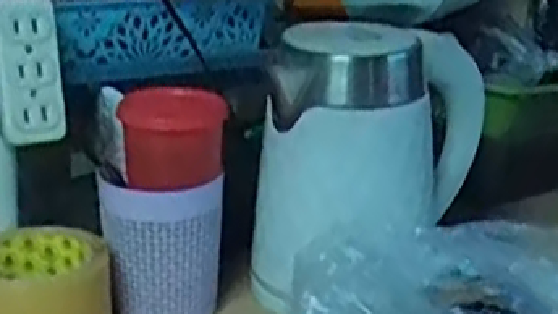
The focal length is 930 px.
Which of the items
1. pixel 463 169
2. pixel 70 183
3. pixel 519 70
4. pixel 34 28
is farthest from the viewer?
pixel 519 70

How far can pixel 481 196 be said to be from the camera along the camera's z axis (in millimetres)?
996

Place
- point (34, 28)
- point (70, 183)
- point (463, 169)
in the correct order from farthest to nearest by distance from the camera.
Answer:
point (463, 169) > point (70, 183) > point (34, 28)

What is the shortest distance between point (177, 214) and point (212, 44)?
0.545 ft

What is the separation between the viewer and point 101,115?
686 mm

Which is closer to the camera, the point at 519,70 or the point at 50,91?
the point at 50,91

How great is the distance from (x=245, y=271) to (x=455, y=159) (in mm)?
207

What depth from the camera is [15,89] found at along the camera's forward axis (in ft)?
2.13

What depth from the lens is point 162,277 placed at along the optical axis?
26.60 inches

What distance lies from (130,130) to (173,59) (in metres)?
0.11

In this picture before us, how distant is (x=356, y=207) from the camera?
2.166 ft

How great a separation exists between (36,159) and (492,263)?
0.35 meters

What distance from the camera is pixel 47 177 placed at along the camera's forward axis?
718 millimetres

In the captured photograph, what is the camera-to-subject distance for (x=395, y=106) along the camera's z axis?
68.6cm

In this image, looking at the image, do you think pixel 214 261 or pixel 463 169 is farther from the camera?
pixel 463 169

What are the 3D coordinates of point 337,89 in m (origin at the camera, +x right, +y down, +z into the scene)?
(0.044, -0.051, 0.700)

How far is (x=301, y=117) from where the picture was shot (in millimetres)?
690

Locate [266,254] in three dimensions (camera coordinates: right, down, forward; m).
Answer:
(-0.010, 0.077, 0.727)

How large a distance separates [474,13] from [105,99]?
49.3 centimetres

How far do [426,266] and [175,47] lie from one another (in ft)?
0.95

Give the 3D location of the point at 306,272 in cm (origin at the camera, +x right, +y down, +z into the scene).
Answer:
(1.5, 6.5, 51.6)

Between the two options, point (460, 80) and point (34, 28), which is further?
point (460, 80)

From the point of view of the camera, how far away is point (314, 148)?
666 millimetres
